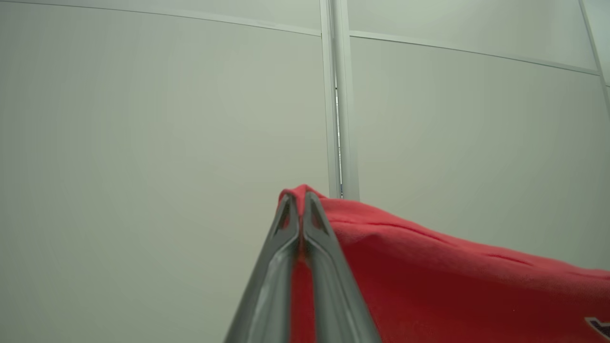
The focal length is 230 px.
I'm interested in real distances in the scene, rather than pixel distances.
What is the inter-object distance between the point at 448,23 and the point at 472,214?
57.6 centimetres

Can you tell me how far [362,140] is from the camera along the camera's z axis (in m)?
0.580

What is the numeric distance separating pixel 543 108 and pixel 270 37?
919mm

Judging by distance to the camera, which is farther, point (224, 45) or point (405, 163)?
point (405, 163)

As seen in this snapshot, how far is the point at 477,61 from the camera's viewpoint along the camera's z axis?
715 millimetres

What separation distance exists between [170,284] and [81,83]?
44.9cm

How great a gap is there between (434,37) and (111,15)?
828 mm

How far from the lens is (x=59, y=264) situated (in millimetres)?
399

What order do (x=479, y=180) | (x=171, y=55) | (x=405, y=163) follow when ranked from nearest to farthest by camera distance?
(x=171, y=55)
(x=405, y=163)
(x=479, y=180)

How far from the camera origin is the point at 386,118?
0.604m

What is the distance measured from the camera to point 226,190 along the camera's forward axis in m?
0.498

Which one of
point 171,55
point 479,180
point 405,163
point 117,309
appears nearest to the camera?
point 117,309

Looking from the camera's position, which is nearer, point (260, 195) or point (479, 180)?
point (260, 195)

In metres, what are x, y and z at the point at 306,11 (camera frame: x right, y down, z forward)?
(0.000, -0.443, 0.590)

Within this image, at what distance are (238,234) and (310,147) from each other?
0.840 ft

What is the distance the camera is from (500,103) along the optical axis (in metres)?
0.717

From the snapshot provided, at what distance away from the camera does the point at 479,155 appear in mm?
666

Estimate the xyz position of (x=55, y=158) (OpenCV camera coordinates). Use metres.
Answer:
(-0.485, -0.046, 0.422)

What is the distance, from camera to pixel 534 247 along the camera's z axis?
2.192ft

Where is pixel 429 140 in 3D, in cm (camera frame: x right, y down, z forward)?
(33.5, -11.5, 62.9)

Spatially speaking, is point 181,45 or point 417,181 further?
point 417,181

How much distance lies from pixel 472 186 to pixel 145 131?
2.715 feet

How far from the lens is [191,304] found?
0.447m
